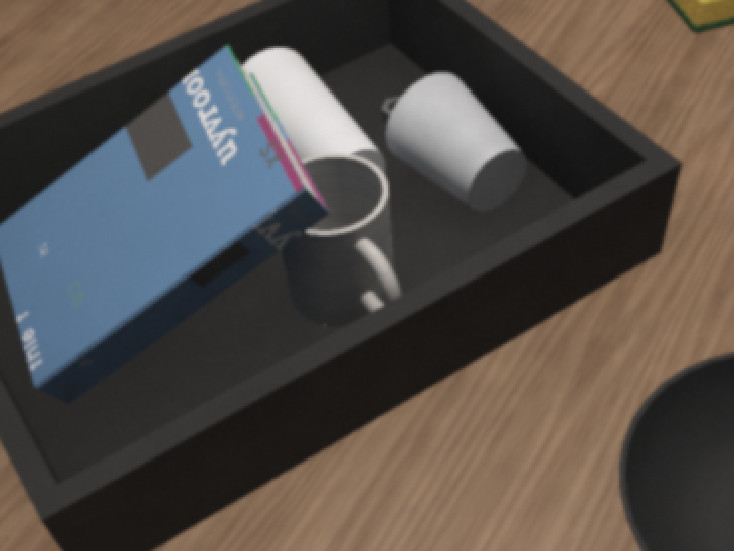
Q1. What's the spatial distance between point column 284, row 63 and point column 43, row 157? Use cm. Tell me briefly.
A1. Close to 17.5 cm.

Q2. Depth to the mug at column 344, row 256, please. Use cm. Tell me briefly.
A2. Maybe 57.5 cm.

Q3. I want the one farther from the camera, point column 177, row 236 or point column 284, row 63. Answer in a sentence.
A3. I'd go with point column 284, row 63.

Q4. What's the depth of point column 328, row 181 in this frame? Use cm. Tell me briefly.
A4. Maybe 61.8 cm.

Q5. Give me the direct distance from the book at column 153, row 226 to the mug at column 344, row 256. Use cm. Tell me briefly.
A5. roughly 10.7 cm

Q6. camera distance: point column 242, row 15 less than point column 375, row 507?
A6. No

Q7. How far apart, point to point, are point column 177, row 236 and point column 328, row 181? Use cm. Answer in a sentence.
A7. My estimate is 11.7 cm.

